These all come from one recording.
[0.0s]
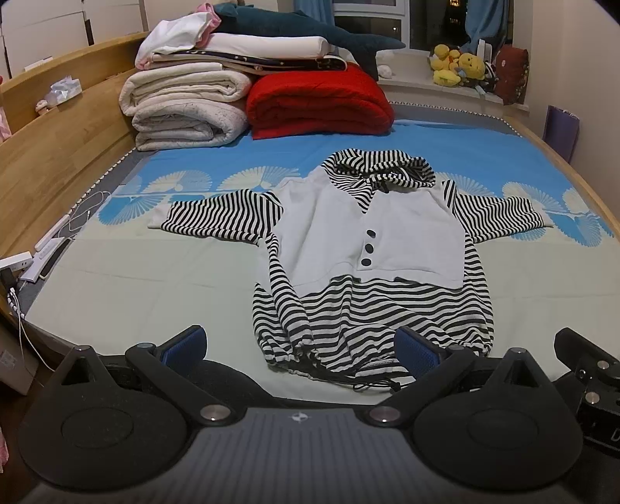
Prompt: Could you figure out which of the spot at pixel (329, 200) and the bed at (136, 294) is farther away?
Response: spot at pixel (329, 200)

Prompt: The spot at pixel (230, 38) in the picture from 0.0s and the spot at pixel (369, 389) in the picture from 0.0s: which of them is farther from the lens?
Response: spot at pixel (230, 38) in the picture from 0.0s

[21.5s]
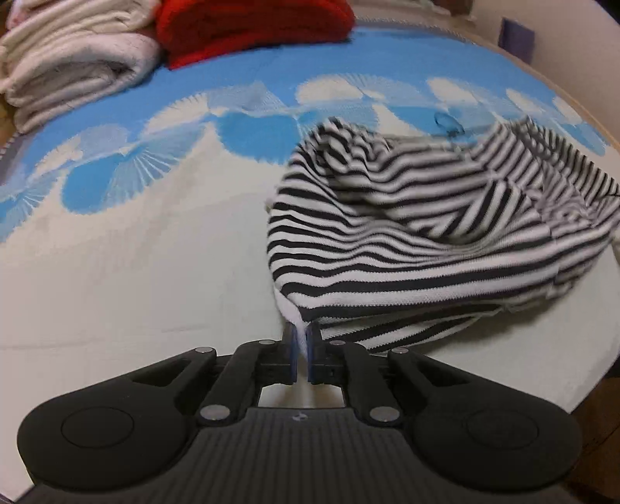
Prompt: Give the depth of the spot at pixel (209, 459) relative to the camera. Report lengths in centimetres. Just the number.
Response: 4.5

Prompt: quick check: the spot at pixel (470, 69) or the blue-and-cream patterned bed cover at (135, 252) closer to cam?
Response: blue-and-cream patterned bed cover at (135, 252)

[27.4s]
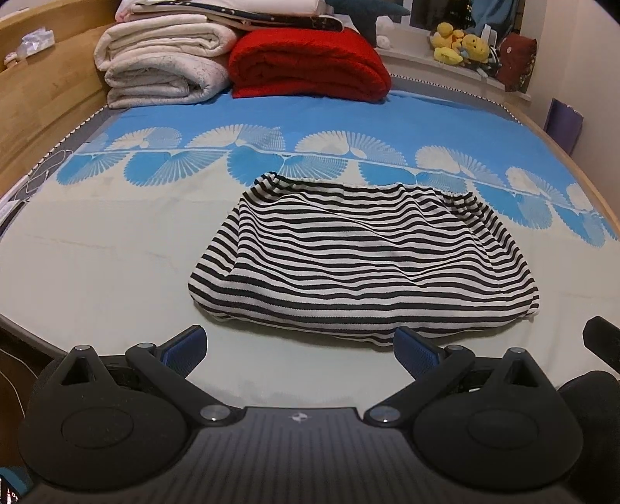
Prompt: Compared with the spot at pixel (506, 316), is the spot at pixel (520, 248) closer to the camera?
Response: No.

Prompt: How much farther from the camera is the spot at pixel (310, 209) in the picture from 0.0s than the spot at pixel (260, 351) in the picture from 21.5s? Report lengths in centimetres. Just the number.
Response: 62.0

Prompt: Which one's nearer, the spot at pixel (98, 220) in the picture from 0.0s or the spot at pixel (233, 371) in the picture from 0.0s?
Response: spot at pixel (233, 371) in the picture from 0.0s

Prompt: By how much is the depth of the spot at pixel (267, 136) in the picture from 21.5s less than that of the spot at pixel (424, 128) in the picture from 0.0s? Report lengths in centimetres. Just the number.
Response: 74.5

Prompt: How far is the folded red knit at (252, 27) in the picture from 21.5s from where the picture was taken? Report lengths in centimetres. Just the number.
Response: 61.2

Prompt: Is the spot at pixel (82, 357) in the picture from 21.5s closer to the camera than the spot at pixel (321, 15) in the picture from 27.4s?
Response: Yes.

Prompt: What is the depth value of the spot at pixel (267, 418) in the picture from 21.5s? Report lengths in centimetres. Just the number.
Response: 6.1

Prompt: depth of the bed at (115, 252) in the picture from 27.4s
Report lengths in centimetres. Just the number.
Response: 44.1

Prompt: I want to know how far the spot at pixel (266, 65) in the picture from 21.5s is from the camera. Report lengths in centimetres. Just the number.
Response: 58.9

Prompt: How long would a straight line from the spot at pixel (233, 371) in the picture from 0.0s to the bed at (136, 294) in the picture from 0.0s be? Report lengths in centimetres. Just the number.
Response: 31.4

